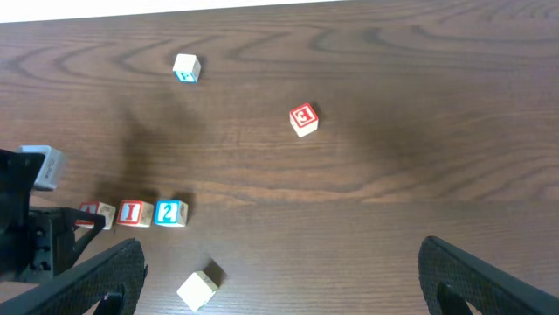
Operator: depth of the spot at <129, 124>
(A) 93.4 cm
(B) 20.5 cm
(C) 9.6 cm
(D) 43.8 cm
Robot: (D)
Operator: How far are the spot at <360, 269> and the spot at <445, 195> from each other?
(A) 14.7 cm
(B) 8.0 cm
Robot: (A)
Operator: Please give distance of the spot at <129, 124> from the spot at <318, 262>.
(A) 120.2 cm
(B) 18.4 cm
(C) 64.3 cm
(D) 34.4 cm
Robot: (D)
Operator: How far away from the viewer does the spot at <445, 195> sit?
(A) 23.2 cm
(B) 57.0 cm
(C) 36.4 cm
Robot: (C)
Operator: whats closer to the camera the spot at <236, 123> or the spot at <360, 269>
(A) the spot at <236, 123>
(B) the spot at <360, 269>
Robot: (B)
